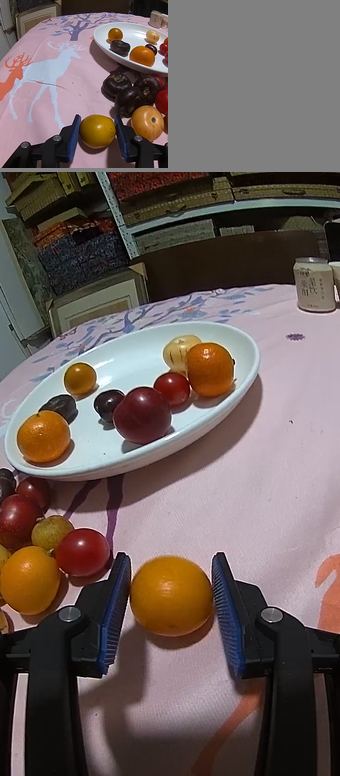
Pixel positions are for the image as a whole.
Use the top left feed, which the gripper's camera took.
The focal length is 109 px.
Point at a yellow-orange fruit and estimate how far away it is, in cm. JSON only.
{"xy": [97, 131], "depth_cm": 9.5}
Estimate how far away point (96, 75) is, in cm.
18.9
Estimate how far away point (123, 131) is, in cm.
9.0
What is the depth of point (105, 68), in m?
0.20
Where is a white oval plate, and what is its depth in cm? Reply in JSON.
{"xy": [134, 32], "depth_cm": 30.4}
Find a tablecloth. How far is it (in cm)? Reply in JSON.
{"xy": [42, 84], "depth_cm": 17.2}
